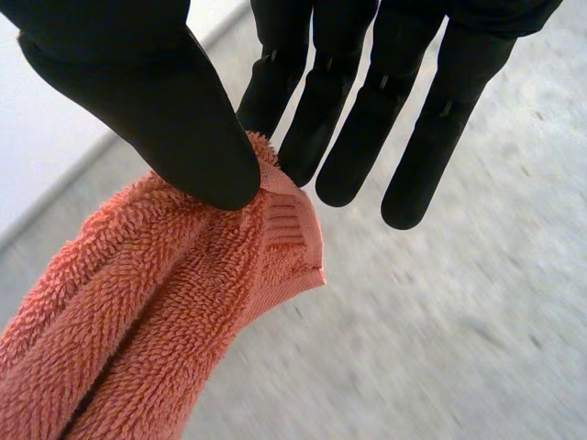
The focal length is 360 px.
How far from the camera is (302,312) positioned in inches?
22.48

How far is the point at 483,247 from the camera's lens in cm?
52.3

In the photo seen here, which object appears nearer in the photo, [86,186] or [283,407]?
[283,407]

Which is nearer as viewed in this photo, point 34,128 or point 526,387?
point 526,387

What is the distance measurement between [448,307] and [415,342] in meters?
0.069

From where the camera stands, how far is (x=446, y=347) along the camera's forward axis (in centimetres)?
49.9

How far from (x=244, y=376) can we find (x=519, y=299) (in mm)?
414

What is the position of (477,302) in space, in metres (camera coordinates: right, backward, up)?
(0.263, -0.506, -0.121)

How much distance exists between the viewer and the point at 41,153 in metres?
0.656

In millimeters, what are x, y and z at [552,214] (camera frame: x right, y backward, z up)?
(375, -511, 4)

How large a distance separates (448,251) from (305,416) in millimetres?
317

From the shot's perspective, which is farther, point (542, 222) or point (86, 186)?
point (86, 186)

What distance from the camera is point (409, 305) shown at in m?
0.528

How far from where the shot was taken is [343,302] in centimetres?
55.8

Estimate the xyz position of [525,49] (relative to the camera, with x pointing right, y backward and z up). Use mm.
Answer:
(385, -587, 274)

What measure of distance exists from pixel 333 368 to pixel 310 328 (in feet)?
0.220

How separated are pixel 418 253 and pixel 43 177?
69.1 cm

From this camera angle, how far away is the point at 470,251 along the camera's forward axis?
527 mm

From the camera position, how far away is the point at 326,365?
20.93 inches

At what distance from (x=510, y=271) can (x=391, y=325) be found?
0.184 m

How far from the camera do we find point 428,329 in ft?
1.679
